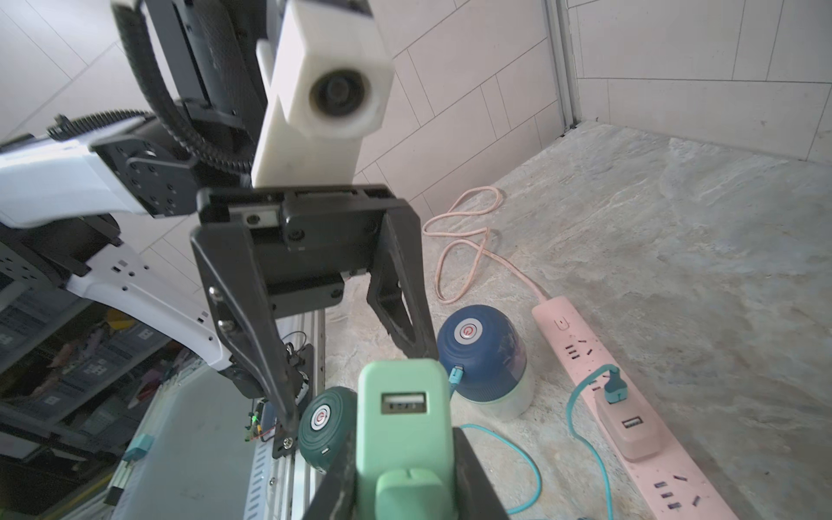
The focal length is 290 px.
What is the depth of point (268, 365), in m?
0.129
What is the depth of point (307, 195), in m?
0.157
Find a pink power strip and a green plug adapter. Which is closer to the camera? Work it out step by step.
Pink power strip: at (677, 490), depth ≈ 21.7 cm
Green plug adapter: at (403, 428), depth ≈ 7.3 cm
Compare the depths: 7.3 < 21.7
Closer: green plug adapter
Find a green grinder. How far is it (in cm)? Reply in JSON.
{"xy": [330, 414], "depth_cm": 32.7}
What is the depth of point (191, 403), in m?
0.736
